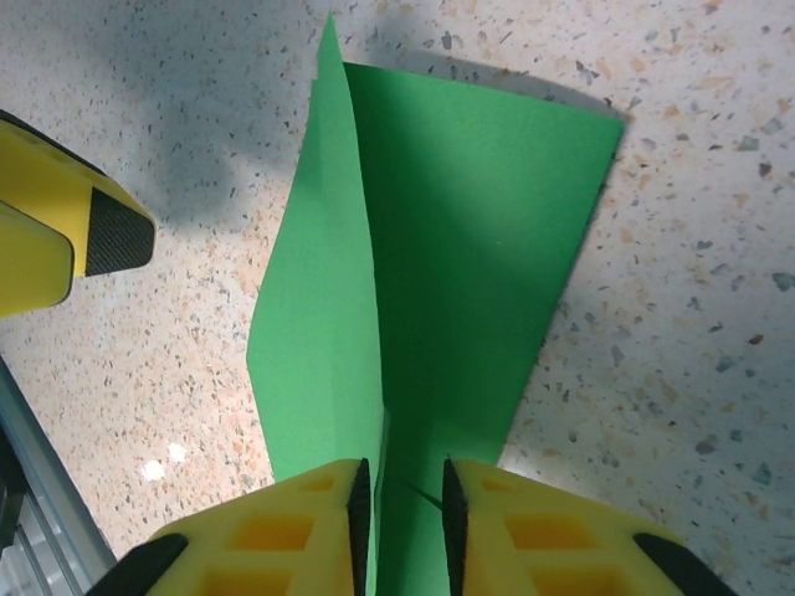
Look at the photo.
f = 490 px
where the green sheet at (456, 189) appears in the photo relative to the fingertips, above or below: Above.
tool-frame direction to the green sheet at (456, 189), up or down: Up.
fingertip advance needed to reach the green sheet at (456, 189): 5.4 cm.
